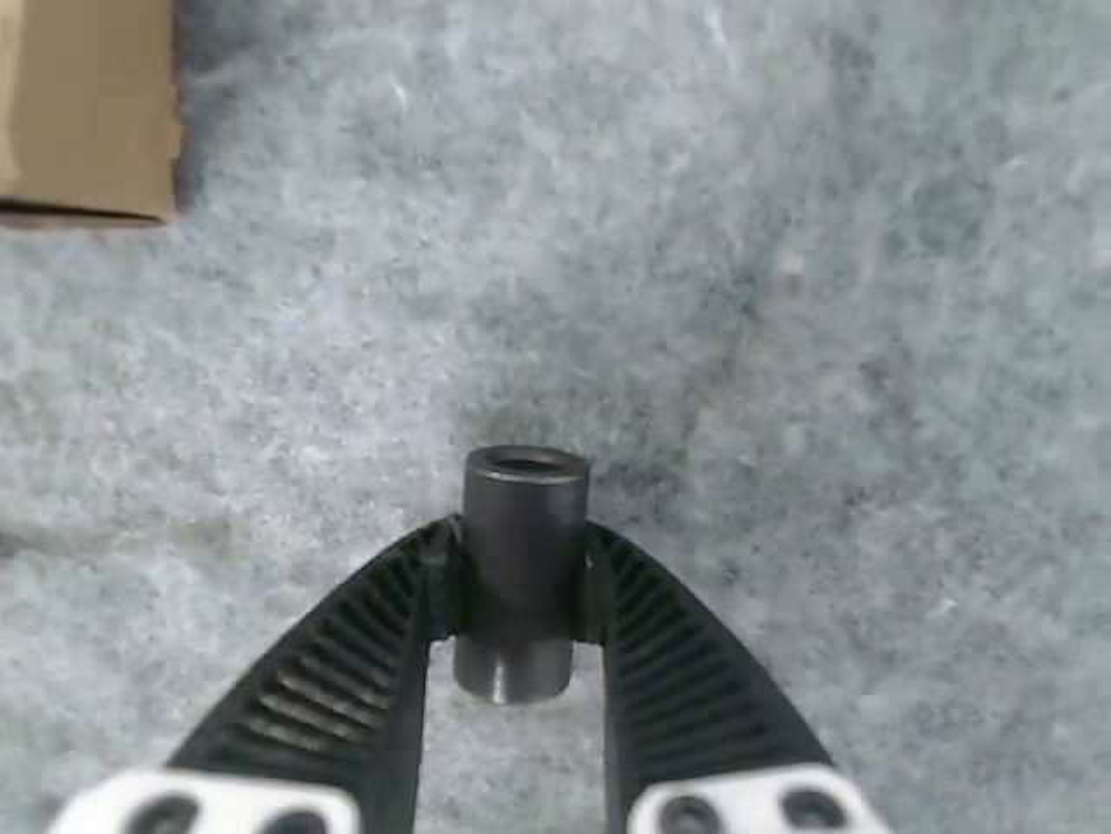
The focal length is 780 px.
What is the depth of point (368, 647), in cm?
9.6
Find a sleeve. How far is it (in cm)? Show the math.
Location: (523, 523)
Edge pixels: (516, 703), (528, 446)
Apparent size = sqrt((528 - 516)**2 + (703 - 446)**2) = 257 px
Real size ~ 3.9 cm
Distance from the camera = focal length * real size / apparent size = 780 * 3.9 / 257 = 11.8 cm
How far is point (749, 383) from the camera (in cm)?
12.7
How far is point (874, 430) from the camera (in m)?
0.128
